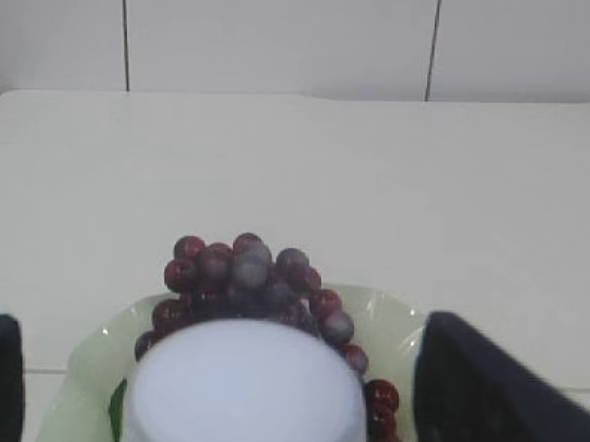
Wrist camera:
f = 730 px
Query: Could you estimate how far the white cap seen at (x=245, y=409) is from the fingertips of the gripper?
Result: 0.3 in
